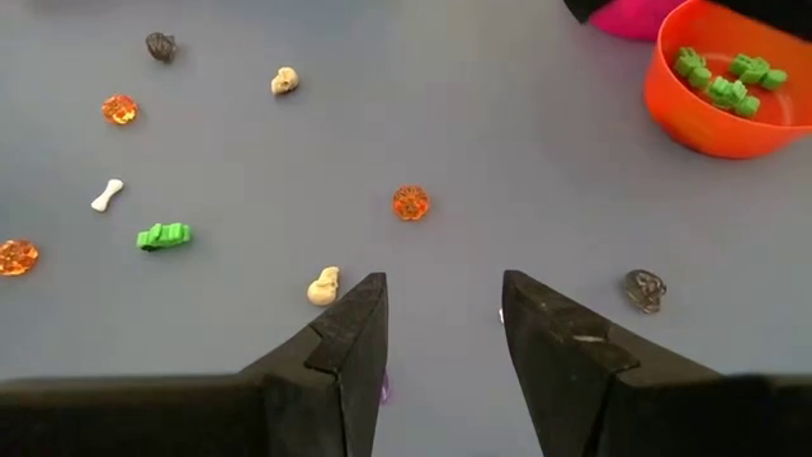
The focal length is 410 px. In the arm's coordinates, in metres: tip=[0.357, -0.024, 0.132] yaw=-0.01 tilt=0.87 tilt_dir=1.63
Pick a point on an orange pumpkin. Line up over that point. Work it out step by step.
Orange pumpkin: at (411, 202)
Going straight down, the gripper lands at: (441, 378)
Error right in the picture ≈ -0.015 m
Error up in the picture ≈ 0.106 m
Picture right, in the arm's axes = (cos(yaw), sin(yaw)) = (cos(-0.01), sin(-0.01)) = (1.000, -0.010)
Picture up, in the arm's axes = (-sin(yaw), cos(yaw)) = (0.010, 1.000)
Move = error right × picture right + error up × picture up = -0.015 × (1.000, -0.010) + 0.106 × (0.010, 1.000) = (-0.014, 0.106) m
New position = tip + move = (0.357, -0.024) + (-0.014, 0.106) = (0.343, 0.082) m
Length of the move = √((-0.014)² + 0.106²) = 0.107 m
Lined up already (within 0.02 m)? 0.107 ≥ 0.02, so no
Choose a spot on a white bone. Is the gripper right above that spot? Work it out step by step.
White bone: at (109, 194)
Going straight down, the gripper lands at: (441, 378)
Error right in the picture ≈ -0.226 m
Error up in the picture ≈ 0.121 m
Picture right, in the arm's axes = (cos(yaw), sin(yaw)) = (cos(-0.01), sin(-0.01)) = (1.000, -0.010)
Picture up, in the arm's axes = (-sin(yaw), cos(yaw)) = (0.010, 1.000)
Move = error right × picture right + error up × picture up = -0.226 × (1.000, -0.010) + 0.121 × (0.010, 1.000) = (-0.225, 0.123) m
New position = tip + move = (0.357, -0.024) + (-0.225, 0.123) = (0.132, 0.099) m
Length of the move = √((-0.225)² + 0.123²) = 0.256 m
Lined up (within 0.02 m)? 0.256 ≥ 0.02, so no
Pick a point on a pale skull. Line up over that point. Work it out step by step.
Pale skull: at (325, 286)
Going straight down, the gripper lands at: (441, 378)
Error right in the picture ≈ -0.064 m
Error up in the picture ≈ 0.049 m
Picture right, in the arm's axes = (cos(yaw), sin(yaw)) = (cos(-0.01), sin(-0.01)) = (1.000, -0.010)
Picture up, in the arm's axes = (-sin(yaw), cos(yaw)) = (0.010, 1.000)
Move = error right × picture right + error up × picture up = -0.064 × (1.000, -0.010) + 0.049 × (0.010, 1.000) = (-0.064, 0.050) m
New position = tip + move = (0.357, -0.024) + (-0.064, 0.050) = (0.293, 0.026) m
Length of the move = √((-0.064)² + 0.050²) = 0.081 m
Lined up already (within 0.02 m)? 0.081 ≥ 0.02, so no
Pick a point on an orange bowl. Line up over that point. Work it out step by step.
Orange bowl: at (728, 78)
Going straight down, the gripper lands at: (441, 378)
Error right in the picture ≈ 0.221 m
Error up in the picture ≈ 0.206 m
Picture right, in the arm's axes = (cos(yaw), sin(yaw)) = (cos(-0.01), sin(-0.01)) = (1.000, -0.010)
Picture up, in the arm's axes = (-sin(yaw), cos(yaw)) = (0.010, 1.000)
Move = error right × picture right + error up × picture up = 0.221 × (1.000, -0.010) + 0.206 × (0.010, 1.000) = (0.223, 0.204) m
New position = tip + move = (0.357, -0.024) + (0.223, 0.204) = (0.580, 0.180) m
Length of the move = √(0.223² + 0.204²) = 0.302 m
Lined up already (within 0.02 m)? 0.302 ≥ 0.02, so no
